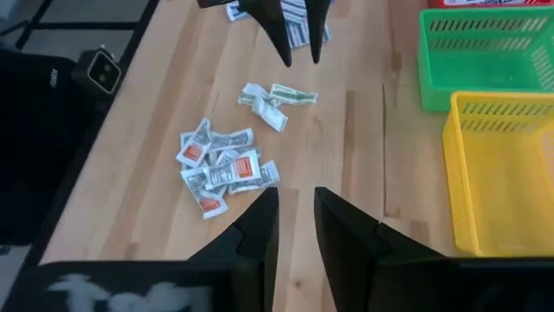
What's the spacing between the jaw tips and the thin white packet at x=270, y=178, in centimetres? Format: JSON -> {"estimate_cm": 20.2}
What side-to-side motion aligns the claw with the yellow bin at x=499, y=128, in centimetres? Format: JSON Use signs: + is right. -> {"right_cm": 22.3}
How far ahead of the fingertips, in the direction they point, is the yellow bin at x=499, y=128, in centimetres? Format: JSON -> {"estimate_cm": 18.8}
How far ahead of the fingertips, in the direction they point, is the small packet at x=195, y=148, in centimetres? Format: JSON -> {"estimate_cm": 22.1}
How much lateral travel brings the tool tip in line with the small packet at x=195, y=148, in centimetres? Format: JSON Use signs: + is right. -> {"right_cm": -10.7}
